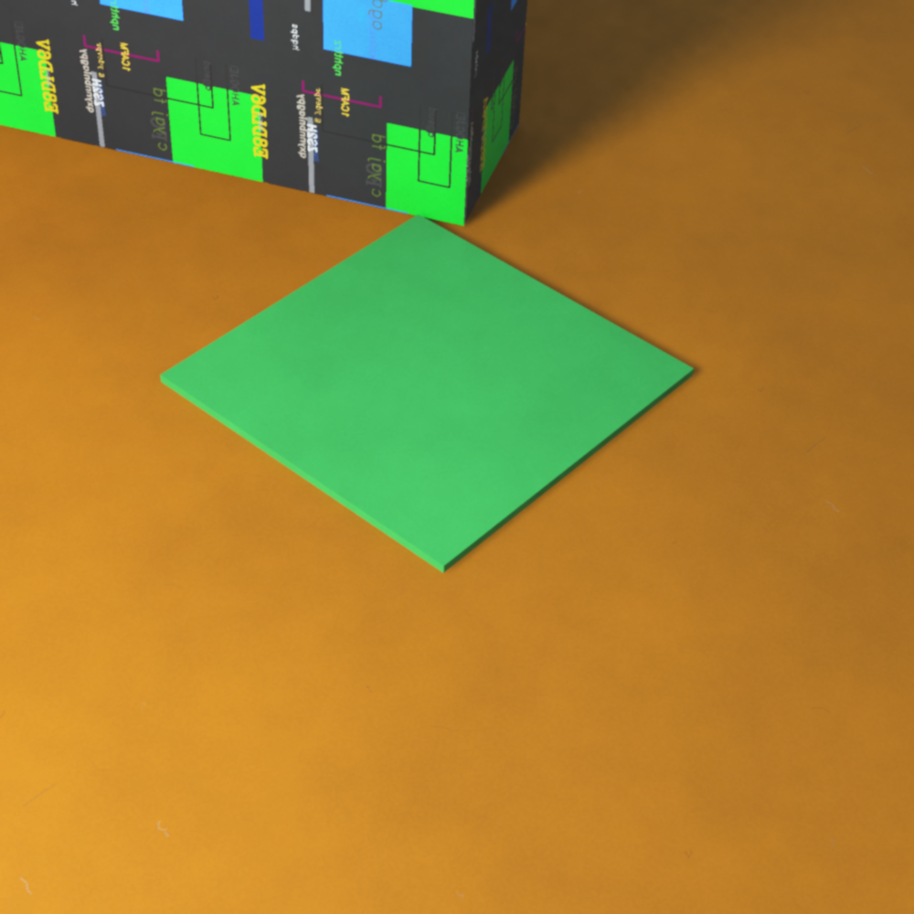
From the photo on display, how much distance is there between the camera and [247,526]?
47.7 centimetres

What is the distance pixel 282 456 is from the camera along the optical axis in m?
0.493

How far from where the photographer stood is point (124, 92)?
581 millimetres

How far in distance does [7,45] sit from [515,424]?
21.2 cm

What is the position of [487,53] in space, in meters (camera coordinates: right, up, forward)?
(0.009, 0.120, 0.551)

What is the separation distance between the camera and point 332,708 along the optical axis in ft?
1.427

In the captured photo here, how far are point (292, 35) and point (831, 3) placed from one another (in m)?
0.235

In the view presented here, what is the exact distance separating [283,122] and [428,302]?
77 mm

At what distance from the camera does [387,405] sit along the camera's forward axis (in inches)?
20.05

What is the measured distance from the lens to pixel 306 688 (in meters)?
0.439

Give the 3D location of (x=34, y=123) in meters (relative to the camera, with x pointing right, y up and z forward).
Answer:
(-0.137, 0.108, 0.601)

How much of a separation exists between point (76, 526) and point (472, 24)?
0.592ft

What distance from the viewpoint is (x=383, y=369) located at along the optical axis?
0.520 metres

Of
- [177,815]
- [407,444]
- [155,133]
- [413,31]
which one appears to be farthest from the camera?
[155,133]

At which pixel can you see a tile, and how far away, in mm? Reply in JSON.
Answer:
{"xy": [428, 387], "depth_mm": 515}

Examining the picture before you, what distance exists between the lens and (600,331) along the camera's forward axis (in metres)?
0.536

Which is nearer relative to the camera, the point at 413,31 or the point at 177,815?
the point at 177,815

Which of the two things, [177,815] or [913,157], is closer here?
[177,815]
